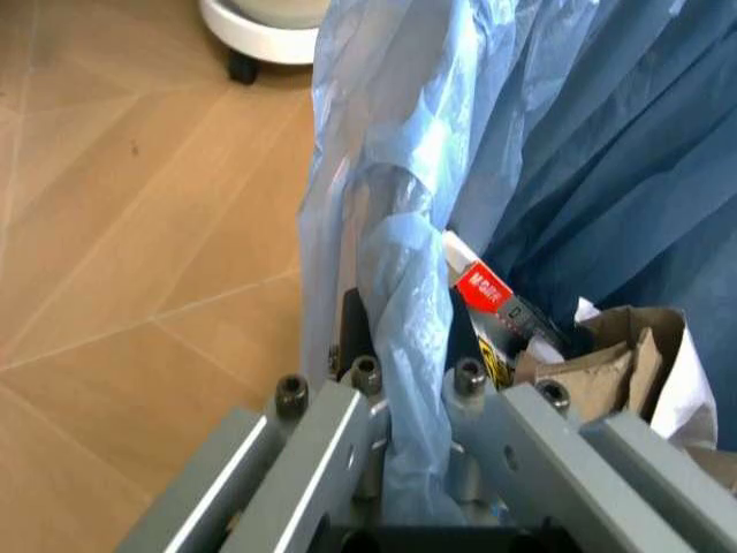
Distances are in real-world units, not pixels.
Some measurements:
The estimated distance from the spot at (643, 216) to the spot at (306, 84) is 70 cm.
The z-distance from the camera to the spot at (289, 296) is 57 cm.
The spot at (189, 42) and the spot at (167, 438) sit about 66 cm from each other.
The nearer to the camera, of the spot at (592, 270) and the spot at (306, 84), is the spot at (592, 270).
